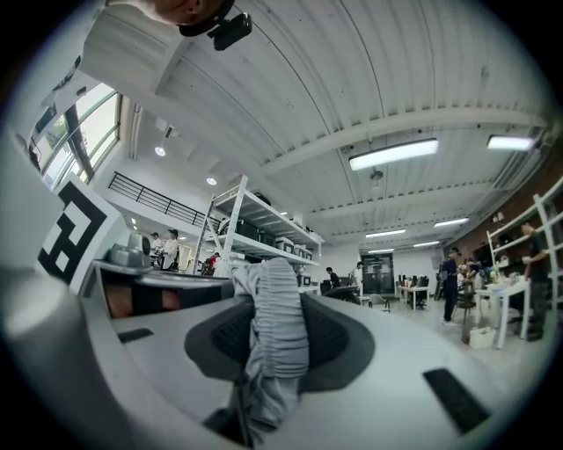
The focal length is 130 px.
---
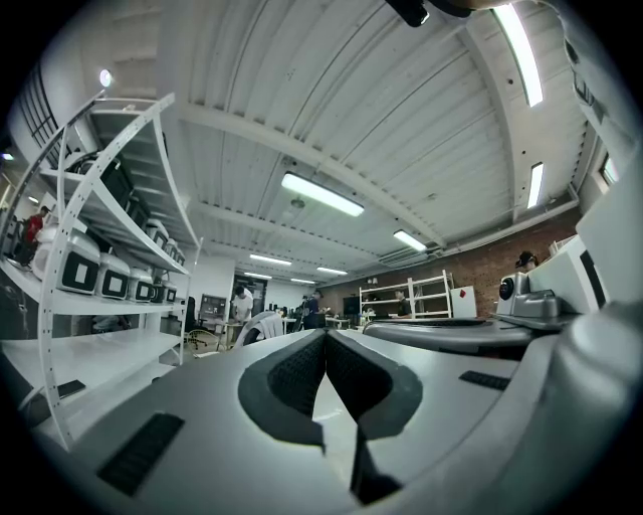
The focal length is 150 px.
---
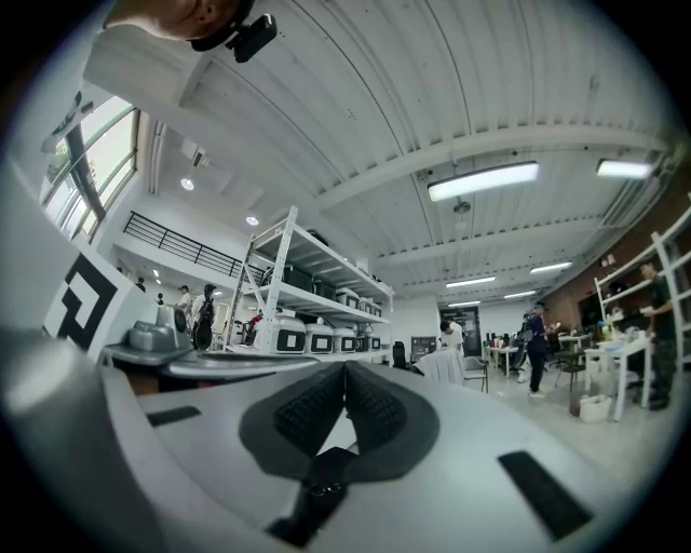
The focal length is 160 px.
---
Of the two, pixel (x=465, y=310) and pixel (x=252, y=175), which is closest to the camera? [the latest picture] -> Pixel (x=252, y=175)
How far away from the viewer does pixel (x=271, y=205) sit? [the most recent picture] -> 3.44 m
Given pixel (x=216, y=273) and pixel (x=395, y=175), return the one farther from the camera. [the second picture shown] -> Pixel (x=216, y=273)
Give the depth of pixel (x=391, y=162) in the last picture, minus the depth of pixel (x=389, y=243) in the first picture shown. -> -2.99 m
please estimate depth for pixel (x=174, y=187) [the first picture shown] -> 4.69 m
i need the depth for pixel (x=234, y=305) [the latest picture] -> 1.13 m
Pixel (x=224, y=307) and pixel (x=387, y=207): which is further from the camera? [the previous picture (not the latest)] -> Pixel (x=224, y=307)
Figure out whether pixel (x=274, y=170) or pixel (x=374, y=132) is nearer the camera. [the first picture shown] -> Pixel (x=374, y=132)
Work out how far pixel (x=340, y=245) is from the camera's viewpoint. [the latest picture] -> 2.73 m
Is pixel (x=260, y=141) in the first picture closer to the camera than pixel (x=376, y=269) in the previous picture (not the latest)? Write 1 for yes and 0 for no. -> 1
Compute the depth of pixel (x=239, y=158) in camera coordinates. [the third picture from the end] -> 1.86 m
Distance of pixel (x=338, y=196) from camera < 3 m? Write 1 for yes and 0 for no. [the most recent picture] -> 1
